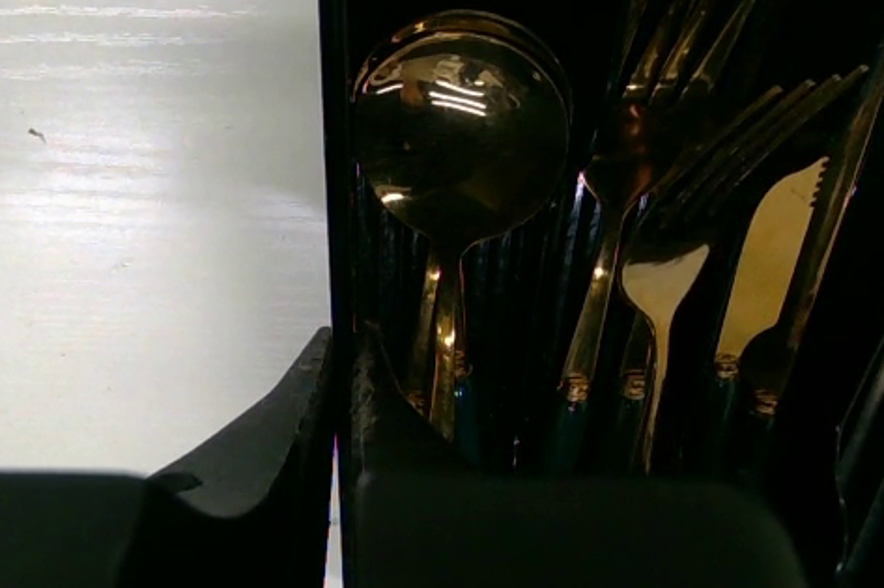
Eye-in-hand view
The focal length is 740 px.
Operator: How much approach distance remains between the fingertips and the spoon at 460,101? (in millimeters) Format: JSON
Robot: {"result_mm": 31}
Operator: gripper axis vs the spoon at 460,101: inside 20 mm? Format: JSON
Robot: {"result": false}
